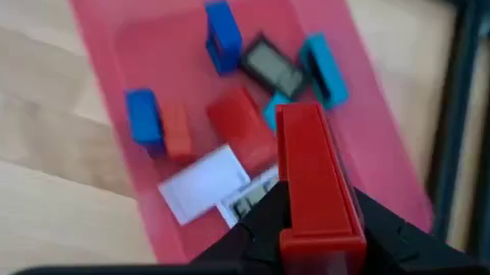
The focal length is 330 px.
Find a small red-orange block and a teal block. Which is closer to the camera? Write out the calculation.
Small red-orange block: at (177, 128), depth ≈ 23.2 cm
Teal block: at (322, 70), depth ≈ 27.6 cm
Compare the depths: 23.2 < 27.6
Answer: small red-orange block
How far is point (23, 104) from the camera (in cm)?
24.8
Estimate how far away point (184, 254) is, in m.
0.26
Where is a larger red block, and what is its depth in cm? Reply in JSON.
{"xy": [240, 125], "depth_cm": 25.9}
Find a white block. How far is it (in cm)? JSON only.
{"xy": [204, 184], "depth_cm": 25.1}
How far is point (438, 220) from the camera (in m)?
0.30
